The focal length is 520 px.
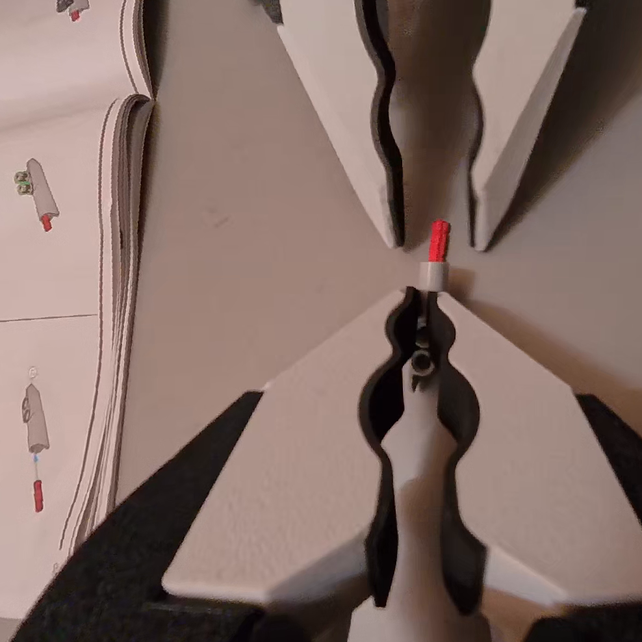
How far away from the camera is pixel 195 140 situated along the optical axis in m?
0.22

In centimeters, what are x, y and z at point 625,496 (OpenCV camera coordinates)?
(4.5, 2.6, 6.8)

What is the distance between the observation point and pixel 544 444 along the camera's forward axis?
7.9 cm

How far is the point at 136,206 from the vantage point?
0.22 m

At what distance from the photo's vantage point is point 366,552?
6.8 cm

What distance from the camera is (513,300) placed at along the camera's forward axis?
0.487 feet

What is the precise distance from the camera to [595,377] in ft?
0.43

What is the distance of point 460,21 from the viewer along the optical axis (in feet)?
0.60

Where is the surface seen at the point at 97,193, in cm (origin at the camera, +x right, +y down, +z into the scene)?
(-7.8, -4.5, 21.6)

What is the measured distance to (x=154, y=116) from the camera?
0.772 ft

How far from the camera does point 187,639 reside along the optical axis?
61 mm
